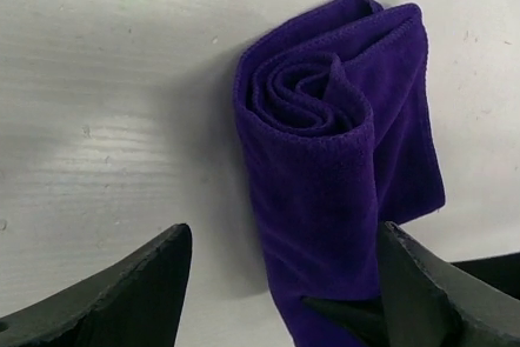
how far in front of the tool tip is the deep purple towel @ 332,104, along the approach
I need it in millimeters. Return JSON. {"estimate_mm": 66}
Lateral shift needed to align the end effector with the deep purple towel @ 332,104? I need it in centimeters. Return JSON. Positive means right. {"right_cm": 1.8}
